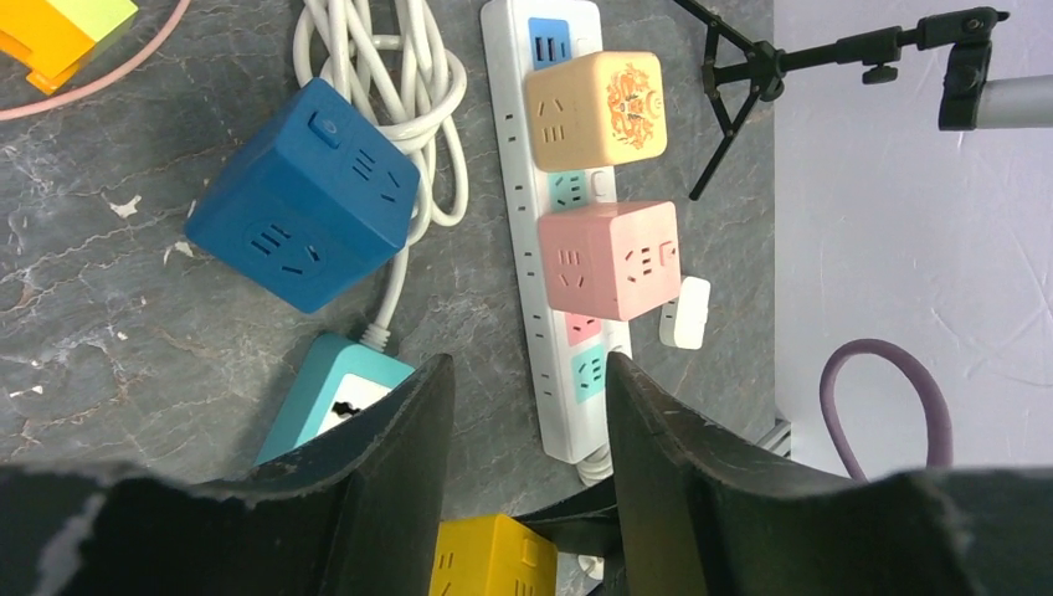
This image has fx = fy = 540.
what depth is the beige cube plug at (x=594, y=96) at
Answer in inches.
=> 10.6 in
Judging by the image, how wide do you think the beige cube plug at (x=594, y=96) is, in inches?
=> 3.0 in
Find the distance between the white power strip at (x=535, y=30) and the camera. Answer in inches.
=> 12.1 in
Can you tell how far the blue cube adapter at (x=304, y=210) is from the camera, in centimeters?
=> 19.2 cm
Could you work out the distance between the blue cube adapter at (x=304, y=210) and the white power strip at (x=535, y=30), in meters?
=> 0.189 m
